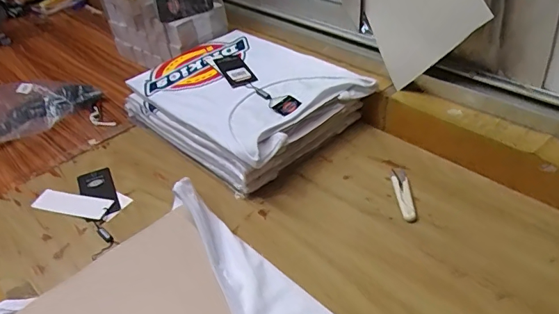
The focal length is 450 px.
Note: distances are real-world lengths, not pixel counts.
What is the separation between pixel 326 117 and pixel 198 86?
0.239 metres

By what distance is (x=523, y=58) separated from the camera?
0.598 metres

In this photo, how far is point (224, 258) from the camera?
0.544 m

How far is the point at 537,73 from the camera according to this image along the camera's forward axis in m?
0.595

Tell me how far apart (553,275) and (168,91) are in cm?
62.2

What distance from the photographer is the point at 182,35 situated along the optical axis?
872 mm

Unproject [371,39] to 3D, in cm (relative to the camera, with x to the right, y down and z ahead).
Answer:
(16.0, -20.3, 77.8)

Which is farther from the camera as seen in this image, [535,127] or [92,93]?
[92,93]

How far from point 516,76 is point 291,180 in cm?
34.7

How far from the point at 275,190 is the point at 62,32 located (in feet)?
3.044

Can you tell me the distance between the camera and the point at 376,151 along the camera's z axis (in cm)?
70.5

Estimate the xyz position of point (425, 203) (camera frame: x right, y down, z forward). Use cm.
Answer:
(20.0, 6.4, 61.3)

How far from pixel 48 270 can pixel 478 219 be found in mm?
554

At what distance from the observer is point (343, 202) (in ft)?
2.063

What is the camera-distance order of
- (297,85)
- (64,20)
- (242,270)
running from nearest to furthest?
(242,270) < (297,85) < (64,20)

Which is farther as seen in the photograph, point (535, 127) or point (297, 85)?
point (297, 85)

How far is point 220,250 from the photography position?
54.8 cm

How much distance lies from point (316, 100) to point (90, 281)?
1.309ft

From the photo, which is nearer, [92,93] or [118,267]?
[118,267]

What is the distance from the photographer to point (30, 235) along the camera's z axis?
623 mm

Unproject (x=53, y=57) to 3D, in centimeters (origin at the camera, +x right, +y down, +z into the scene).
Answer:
(-56.7, -25.0, 112.2)

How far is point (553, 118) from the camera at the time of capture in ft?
1.971

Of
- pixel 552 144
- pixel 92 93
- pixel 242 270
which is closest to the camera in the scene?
pixel 242 270
